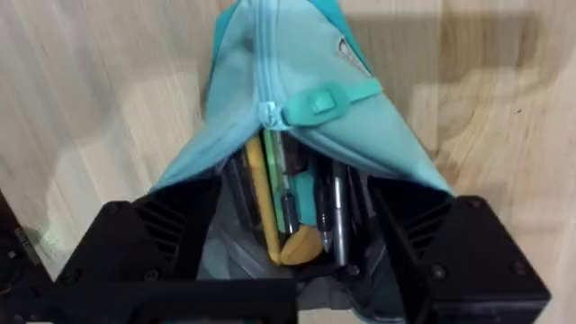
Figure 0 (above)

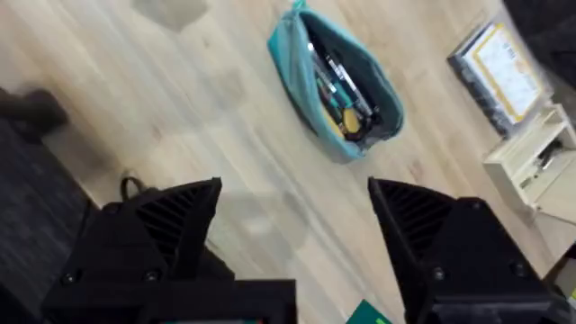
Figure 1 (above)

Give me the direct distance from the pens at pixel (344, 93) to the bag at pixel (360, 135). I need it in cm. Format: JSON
{"value_cm": 6.9}
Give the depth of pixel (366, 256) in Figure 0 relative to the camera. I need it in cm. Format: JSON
{"value_cm": 23.2}
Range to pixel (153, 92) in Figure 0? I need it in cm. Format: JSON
{"value_cm": 24.4}
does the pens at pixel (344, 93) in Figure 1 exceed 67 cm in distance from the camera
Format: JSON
{"value": false}
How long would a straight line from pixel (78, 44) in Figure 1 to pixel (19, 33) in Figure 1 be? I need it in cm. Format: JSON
{"value_cm": 6.2}
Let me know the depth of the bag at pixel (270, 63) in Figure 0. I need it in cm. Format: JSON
{"value_cm": 17.9}
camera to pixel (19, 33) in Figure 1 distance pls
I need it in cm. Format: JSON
{"value_cm": 39.2}
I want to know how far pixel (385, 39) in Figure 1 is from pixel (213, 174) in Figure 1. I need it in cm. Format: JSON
{"value_cm": 35.6}
